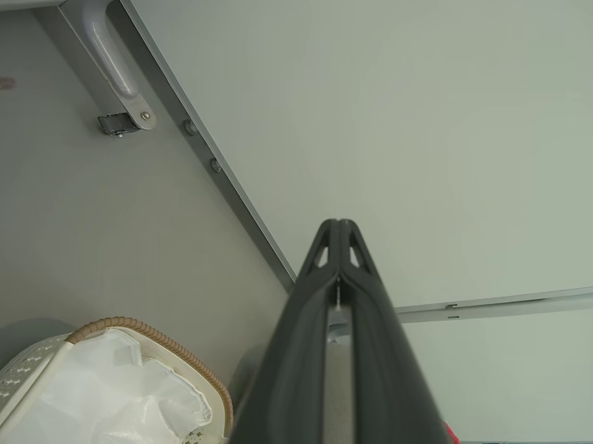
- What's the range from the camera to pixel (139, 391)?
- Approximately 44.5 cm
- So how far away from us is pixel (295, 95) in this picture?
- Approximately 55.7 cm
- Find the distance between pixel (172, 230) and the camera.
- Approximately 63.5 cm
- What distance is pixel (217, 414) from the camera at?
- Approximately 47.9 cm
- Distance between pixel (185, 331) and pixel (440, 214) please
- Approximately 58.2 cm
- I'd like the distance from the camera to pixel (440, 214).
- Approximately 63.1 cm
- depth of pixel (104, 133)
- Approximately 54.8 cm
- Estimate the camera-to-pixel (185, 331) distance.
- Approximately 61.2 cm
